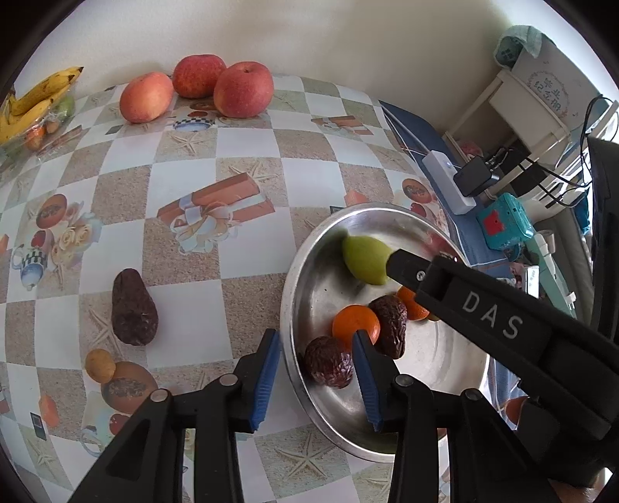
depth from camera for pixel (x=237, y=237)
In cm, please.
It's roughly 19.0 centimetres from the lens.
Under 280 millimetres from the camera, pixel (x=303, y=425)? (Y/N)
Y.
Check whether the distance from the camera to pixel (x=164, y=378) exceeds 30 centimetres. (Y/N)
N.
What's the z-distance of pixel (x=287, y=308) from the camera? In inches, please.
5.9 inches, roughly.
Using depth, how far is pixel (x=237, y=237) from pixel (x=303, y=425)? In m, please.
Somewhere around 0.160 metres.
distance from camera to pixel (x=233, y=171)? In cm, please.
Roughly 20.4 centimetres.
